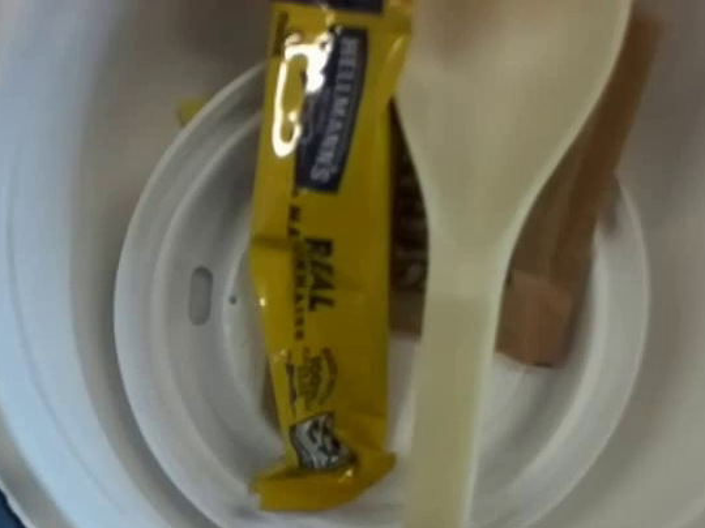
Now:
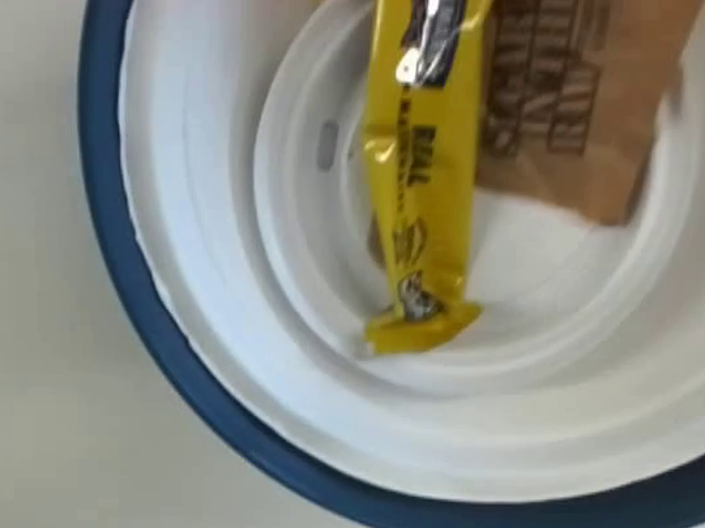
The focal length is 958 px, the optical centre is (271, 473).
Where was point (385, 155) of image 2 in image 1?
[277, 270]
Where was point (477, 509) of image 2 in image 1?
out of view
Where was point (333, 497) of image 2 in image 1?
out of view
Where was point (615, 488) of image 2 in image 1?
out of view
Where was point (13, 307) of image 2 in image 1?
out of view
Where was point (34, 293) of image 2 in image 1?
out of view
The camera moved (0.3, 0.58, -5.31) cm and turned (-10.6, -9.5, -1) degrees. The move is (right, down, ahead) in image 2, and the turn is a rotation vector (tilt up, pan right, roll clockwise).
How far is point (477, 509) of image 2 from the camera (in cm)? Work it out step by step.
Same point in image 1: out of view, so can't triangulate
Depth ≈ 23.3 cm
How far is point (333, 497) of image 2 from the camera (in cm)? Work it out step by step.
Same point in image 1: out of view, so can't triangulate
Depth ≈ 23.5 cm
